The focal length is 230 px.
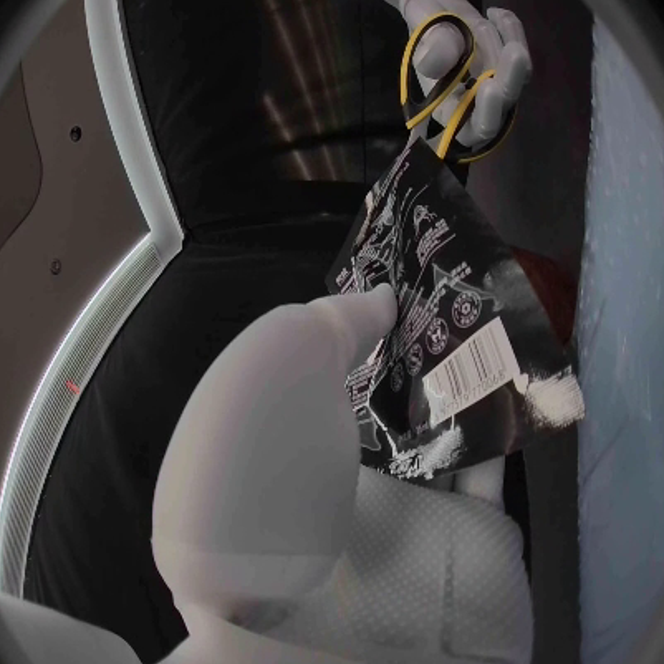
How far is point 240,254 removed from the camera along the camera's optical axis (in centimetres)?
110.0

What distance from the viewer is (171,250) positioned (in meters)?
1.137

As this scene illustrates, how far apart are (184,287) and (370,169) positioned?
101.6 cm

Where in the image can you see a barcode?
(471, 371)

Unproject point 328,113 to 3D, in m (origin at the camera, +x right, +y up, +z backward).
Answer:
(-0.009, 0.708, -0.755)

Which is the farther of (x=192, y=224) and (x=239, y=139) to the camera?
(x=192, y=224)

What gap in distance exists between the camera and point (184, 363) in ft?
2.458

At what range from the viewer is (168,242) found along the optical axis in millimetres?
1101

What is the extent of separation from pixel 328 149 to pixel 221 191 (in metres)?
0.583

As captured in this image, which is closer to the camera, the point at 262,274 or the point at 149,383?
the point at 149,383

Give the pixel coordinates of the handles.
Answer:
(447, 70)

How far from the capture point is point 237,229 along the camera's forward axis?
3.793ft

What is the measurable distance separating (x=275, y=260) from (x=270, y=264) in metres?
0.027

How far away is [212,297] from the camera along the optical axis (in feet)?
3.093

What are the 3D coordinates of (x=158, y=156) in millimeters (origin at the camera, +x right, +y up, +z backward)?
(-904, 768, -846)

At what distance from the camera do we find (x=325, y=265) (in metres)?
0.962

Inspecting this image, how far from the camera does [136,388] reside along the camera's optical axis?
701 millimetres

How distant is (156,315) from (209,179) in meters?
0.620
